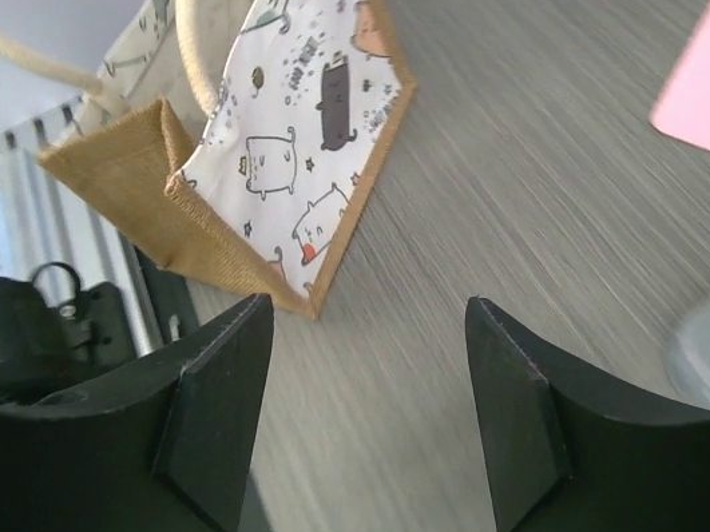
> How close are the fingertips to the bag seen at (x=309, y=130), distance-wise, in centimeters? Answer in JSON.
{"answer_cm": 22.5}
